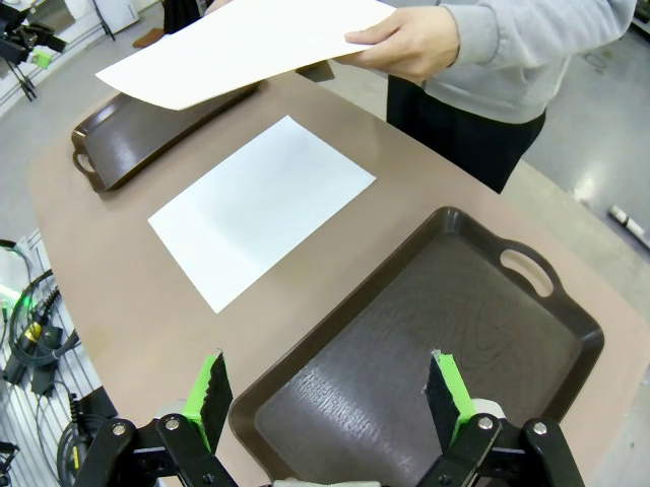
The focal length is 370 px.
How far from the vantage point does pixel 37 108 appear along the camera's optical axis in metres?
2.532

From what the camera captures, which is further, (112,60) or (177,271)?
(112,60)

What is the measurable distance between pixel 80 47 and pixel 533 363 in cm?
427.7

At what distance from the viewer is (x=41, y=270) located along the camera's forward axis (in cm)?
65.6

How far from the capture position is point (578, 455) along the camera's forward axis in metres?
0.289

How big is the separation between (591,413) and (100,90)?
9.907 ft

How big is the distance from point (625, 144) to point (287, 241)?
74.93 inches

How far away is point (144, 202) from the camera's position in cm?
58.0

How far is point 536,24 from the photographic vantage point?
0.280m

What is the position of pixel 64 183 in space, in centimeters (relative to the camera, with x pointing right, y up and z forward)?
(-56.3, 16.1, 67.6)

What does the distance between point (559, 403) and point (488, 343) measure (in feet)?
0.369

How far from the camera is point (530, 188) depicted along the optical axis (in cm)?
137.1

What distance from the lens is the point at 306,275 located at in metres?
0.475

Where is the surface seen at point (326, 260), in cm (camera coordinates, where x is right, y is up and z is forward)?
(1.1, -0.6, 48.0)

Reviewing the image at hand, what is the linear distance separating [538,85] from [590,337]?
35.2 centimetres

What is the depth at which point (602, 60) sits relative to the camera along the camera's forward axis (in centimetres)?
164.1

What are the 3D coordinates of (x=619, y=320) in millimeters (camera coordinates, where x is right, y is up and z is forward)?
(369, -79, 342)

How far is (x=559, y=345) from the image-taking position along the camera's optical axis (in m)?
0.352

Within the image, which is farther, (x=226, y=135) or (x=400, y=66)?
(x=226, y=135)

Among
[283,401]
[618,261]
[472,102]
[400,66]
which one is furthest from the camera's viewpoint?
[618,261]

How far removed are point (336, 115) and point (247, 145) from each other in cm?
15.9

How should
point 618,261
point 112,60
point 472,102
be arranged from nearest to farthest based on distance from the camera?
point 472,102 < point 618,261 < point 112,60

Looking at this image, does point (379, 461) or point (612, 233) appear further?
point (612, 233)
